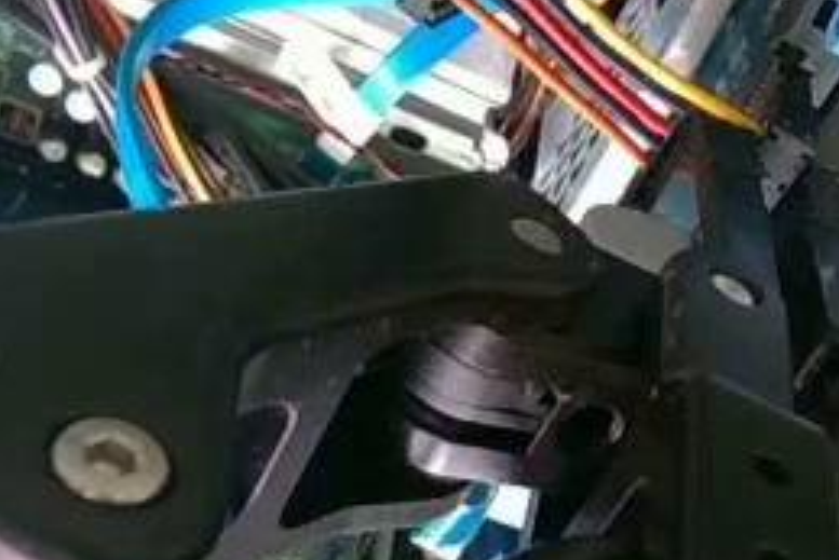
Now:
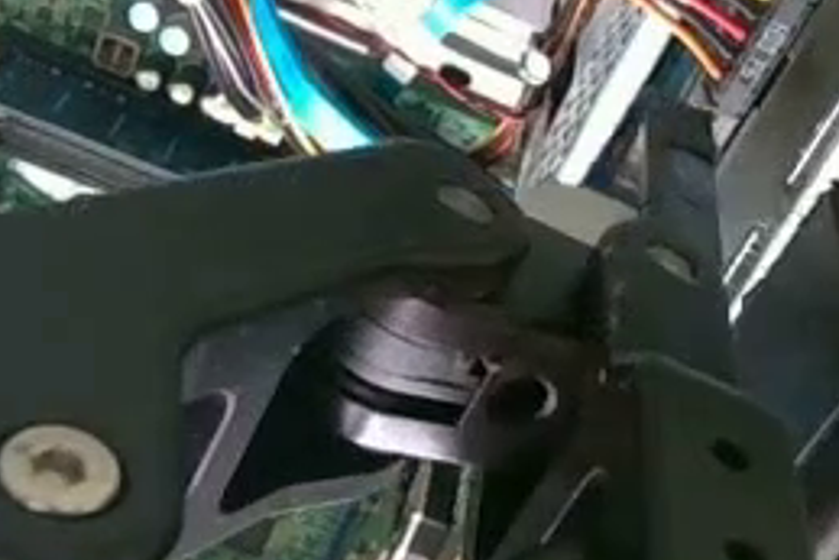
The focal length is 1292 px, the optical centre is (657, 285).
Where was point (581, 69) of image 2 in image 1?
[546, 158]
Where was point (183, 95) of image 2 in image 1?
[94, 167]
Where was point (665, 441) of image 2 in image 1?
on the gripper
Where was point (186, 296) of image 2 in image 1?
on the gripper
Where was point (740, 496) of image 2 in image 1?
on the gripper
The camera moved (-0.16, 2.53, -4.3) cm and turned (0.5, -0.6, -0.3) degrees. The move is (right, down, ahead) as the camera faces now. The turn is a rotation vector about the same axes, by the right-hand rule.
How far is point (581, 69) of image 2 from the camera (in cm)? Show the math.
Match in image 1: (546, 158)
Lens distortion: small
Without the rotation = (546, 158) rotated by (-0.5, 0.6, 0.3) degrees = (560, 169)
Parallax in y = 169 - 69 = 100 px
Pixels from centre = 169 - 285 = -116 px
Depth = (focal length × move down - pixels from centre × move ahead) / parallax = (1292 × 2.53 - (-116) × (-4.3)) / 100 = (3268.76 - 498.8) / 100 = 2769.96 / 100 = 27.7 cm
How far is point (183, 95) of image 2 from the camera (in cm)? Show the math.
Match in image 1: (94, 167)
Lens distortion: small
Without the rotation = (94, 167) rotated by (-0.5, 0.6, 0.3) degrees = (111, 176)
Parallax in y = 176 - 95 = 81 px
Pixels from centre = 176 - 285 = -109 px
Depth = (focal length × move down - pixels from centre × move ahead) / parallax = (1292 × 2.53 - (-109) × (-4.3)) / 81 = (3268.76 - 468.7) / 81 = 2800.06 / 81 = 34.6 cm
